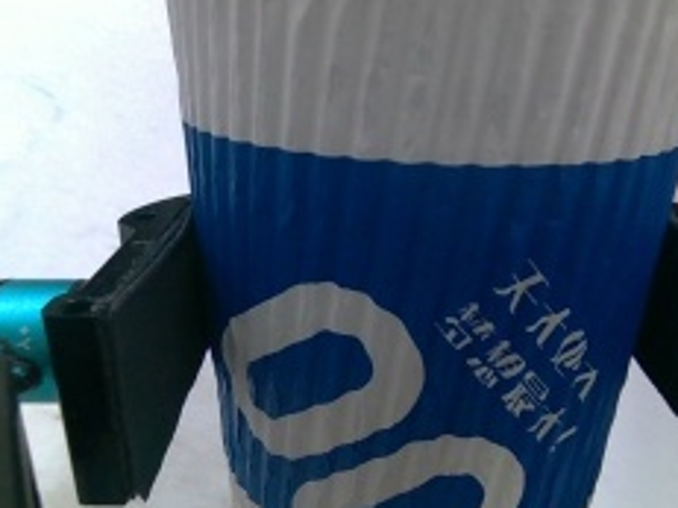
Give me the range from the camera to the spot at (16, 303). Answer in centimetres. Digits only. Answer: 8.2
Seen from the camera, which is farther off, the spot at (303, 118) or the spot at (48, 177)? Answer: spot at (48, 177)
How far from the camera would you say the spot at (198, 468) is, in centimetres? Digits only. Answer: 18.9
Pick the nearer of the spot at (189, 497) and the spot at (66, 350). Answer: spot at (66, 350)
